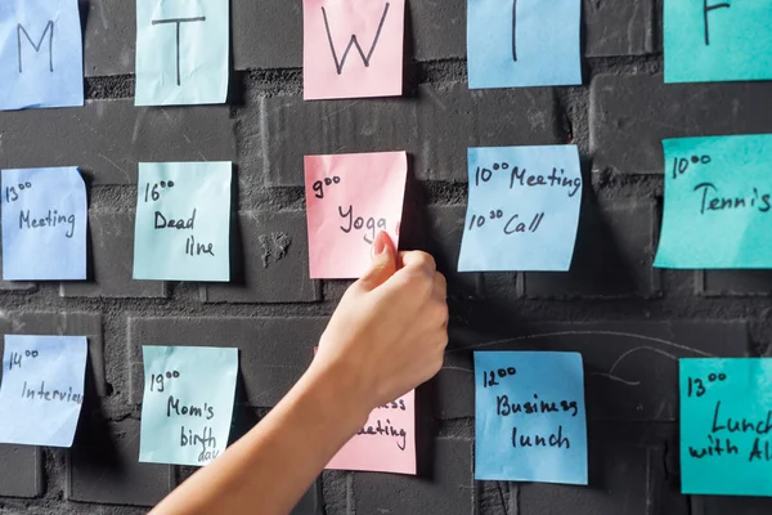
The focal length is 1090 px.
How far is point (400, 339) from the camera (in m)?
0.607
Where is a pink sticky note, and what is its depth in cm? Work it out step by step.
Location: (351, 209)
Edge pixels: (322, 278), (375, 153)
Size in the image = sqrt((375 - 322)^2 + (278 - 153)^2) = 136 px
Actual size ≈ 8.2 cm
Depth = focal length * actual size / size in the image = 1090 * 8.2 / 136 = 65.7 cm
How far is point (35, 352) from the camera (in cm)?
71.8
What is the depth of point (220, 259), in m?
0.681
